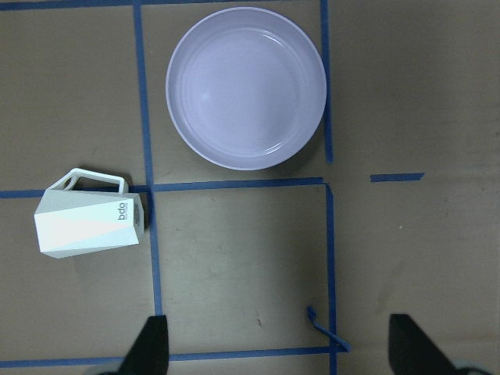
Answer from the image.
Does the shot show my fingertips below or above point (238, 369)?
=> above
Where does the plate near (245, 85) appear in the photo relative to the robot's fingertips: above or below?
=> above
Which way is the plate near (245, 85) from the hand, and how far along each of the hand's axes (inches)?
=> 0.8 inches to the left, 6.2 inches up, 12.9 inches forward
